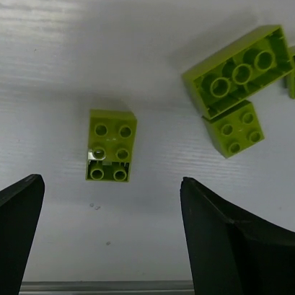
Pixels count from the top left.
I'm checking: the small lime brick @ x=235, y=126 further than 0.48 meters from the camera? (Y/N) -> N
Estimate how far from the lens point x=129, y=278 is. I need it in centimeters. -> The camera is 26.8 centimeters from point x=129, y=278.
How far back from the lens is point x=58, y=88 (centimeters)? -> About 19.0 centimeters.
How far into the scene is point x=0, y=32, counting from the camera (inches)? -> 6.7 inches or so.
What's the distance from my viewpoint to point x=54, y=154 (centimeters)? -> 20.7 centimeters from the camera.
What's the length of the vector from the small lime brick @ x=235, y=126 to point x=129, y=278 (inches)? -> They're about 6.8 inches apart.
